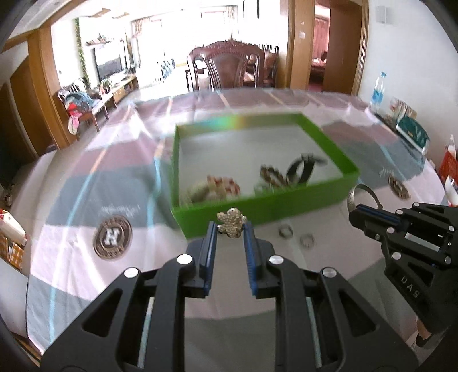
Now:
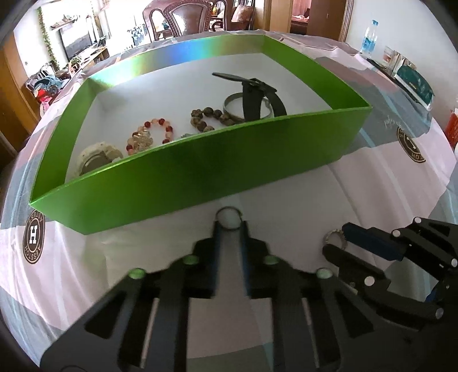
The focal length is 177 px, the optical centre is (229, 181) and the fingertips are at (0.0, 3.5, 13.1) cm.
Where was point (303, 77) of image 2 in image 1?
[323, 149]
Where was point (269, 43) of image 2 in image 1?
[303, 120]
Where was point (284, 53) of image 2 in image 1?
[312, 130]
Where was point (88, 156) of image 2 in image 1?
[202, 190]
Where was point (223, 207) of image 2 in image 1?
[282, 225]
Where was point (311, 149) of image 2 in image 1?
[328, 195]
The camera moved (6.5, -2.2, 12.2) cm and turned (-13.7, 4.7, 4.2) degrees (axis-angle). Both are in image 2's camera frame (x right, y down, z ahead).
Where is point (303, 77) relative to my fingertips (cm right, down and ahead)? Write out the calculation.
Match in image 1: (323, 149)
Lens distortion: too large to triangulate
Depth by eye ≈ 17.0 cm
Right of the camera ≈ 8.8 cm
Down from the camera ≈ -12.5 cm
From the fingertips = (right, down, depth) − fingertips = (8.8, -12.5, 17.0) − (0.0, 3.5, 13.1) = (8.8, -16.0, 3.9) cm
Between the fingers? no
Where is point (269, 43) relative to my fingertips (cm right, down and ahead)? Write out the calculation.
Match in image 1: (303, 120)
Lens distortion: too large to triangulate
Depth by eye ≈ 19.7 cm
Right of the camera ≈ 5.9 cm
Down from the camera ≈ -20.5 cm
From the fingertips = (right, down, depth) − fingertips = (5.9, -20.5, 19.7) − (0.0, 3.5, 13.1) = (5.9, -24.0, 6.6) cm
Between the fingers? no
